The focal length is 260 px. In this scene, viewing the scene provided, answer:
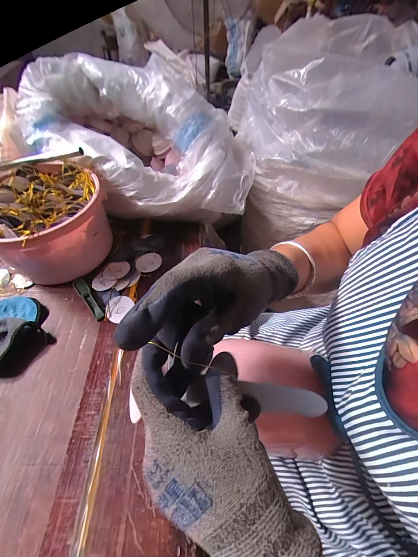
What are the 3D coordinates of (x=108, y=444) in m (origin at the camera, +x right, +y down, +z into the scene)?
(-0.133, 0.220, 0.338)

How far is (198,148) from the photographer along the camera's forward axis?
0.57 meters

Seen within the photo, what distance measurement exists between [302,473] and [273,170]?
21.88 inches

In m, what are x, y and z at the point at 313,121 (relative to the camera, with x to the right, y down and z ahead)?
(0.207, -0.309, 0.506)

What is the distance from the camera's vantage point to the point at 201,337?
205 millimetres

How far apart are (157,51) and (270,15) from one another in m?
0.97

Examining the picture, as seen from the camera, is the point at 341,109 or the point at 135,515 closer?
the point at 135,515

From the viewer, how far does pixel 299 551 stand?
13.3cm

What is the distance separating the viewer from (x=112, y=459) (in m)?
0.33

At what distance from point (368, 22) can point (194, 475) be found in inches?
41.80

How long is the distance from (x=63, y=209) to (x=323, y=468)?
555mm

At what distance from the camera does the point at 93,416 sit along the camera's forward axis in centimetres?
35.7

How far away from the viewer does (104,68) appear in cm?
60.1

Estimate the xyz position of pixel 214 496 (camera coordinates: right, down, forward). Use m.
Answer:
(0.003, 0.120, 0.141)

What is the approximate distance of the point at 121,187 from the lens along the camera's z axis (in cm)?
50.5

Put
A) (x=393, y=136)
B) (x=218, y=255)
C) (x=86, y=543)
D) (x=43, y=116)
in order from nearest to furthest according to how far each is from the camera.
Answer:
(x=218, y=255)
(x=86, y=543)
(x=393, y=136)
(x=43, y=116)

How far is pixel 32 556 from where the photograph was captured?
275 millimetres

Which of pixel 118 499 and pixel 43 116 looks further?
pixel 43 116

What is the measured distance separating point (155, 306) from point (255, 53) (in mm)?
1929

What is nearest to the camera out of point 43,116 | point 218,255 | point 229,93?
point 218,255

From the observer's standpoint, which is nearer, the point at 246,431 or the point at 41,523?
the point at 246,431

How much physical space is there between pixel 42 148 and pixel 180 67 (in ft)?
6.21

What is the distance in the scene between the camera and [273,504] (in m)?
0.14
